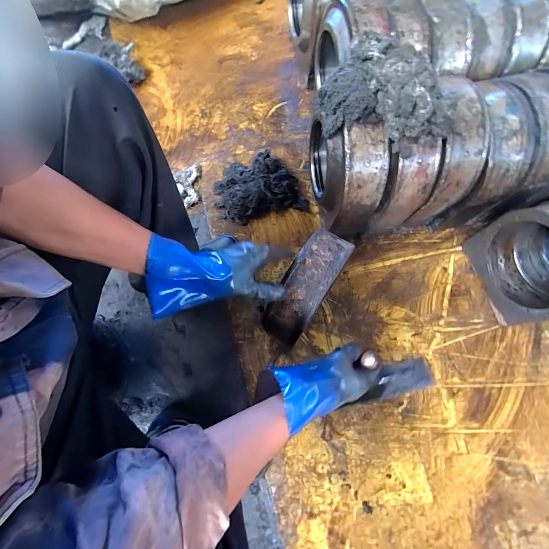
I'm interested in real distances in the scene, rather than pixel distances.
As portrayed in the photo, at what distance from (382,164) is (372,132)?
0.06 meters

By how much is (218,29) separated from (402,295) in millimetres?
1153

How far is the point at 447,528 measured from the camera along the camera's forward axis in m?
0.58

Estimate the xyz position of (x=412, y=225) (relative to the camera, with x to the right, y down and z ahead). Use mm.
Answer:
(380, -135, 749)

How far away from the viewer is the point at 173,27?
102.0cm

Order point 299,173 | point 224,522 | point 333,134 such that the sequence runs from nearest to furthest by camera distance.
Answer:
point 224,522 → point 333,134 → point 299,173

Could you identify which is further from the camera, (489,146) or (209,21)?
(209,21)

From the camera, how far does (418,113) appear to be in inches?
17.95

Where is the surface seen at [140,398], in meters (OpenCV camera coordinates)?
(-0.324, 0.302, 0.660)

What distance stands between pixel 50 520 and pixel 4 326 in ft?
0.47

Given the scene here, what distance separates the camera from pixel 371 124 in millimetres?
510

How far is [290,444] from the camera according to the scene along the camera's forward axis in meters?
0.64

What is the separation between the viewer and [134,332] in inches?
27.90

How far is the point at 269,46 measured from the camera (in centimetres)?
101.8

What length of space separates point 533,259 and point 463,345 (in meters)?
0.30

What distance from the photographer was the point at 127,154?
371 mm

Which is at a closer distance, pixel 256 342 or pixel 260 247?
pixel 260 247

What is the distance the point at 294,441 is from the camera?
2.090 feet

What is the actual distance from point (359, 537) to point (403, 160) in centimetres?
78.8

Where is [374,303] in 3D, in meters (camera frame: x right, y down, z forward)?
(0.265, 0.078, 0.723)

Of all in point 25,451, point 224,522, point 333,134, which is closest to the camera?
point 25,451

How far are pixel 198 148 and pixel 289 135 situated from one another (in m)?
0.30

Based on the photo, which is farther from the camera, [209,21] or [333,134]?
[209,21]
